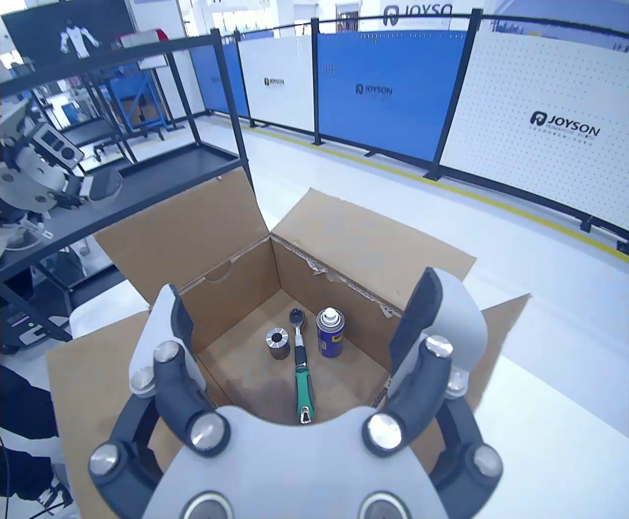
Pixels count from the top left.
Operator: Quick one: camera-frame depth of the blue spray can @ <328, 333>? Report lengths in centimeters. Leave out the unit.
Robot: 35.2
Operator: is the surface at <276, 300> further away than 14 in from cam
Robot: Yes
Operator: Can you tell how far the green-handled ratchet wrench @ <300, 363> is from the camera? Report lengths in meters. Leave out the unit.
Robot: 0.394
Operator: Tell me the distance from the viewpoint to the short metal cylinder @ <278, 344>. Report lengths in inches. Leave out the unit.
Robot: 15.4
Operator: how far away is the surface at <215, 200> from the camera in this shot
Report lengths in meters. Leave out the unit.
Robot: 0.361
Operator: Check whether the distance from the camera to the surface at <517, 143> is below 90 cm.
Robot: No
